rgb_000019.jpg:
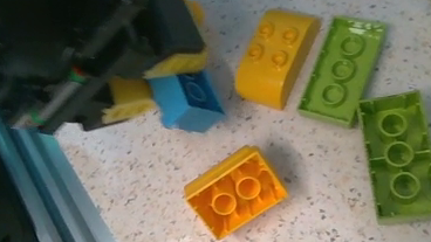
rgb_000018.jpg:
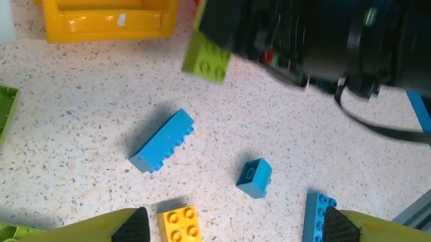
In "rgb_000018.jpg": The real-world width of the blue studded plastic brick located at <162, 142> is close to 0.9 in.
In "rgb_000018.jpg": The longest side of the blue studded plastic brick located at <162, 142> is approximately 2.7 in.
